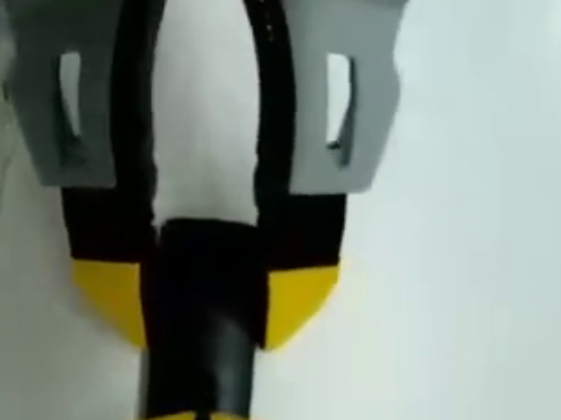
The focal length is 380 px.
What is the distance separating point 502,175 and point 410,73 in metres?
0.081

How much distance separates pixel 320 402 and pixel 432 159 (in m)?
0.133

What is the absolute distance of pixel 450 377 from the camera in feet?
0.551

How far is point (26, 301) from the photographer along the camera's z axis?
13.5 cm

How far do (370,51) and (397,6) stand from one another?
1.3 centimetres

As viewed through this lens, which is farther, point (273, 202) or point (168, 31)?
point (168, 31)

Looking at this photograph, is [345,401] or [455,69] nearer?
[345,401]

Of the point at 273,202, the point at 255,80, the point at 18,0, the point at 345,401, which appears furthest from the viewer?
the point at 255,80

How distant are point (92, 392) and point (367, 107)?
0.148 meters

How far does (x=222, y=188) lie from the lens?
0.549ft

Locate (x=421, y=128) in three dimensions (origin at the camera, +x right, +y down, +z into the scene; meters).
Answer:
(0.079, -0.044, 0.197)

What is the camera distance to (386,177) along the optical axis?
18.6 cm

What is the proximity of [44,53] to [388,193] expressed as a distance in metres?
0.159

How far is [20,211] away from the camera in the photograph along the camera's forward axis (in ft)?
0.469

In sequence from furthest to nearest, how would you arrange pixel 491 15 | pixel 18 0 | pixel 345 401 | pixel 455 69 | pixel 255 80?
pixel 491 15, pixel 455 69, pixel 255 80, pixel 345 401, pixel 18 0

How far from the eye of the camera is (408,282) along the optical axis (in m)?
0.175

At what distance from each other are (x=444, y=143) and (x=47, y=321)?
0.716 ft

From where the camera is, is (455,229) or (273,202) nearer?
(273,202)

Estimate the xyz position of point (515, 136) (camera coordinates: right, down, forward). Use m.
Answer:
(0.156, -0.048, 0.212)

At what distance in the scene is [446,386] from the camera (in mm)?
167

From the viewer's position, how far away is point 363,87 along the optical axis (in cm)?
8.7

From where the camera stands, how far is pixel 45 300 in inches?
5.42

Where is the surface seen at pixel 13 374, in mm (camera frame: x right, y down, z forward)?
(-115, 74, 127)
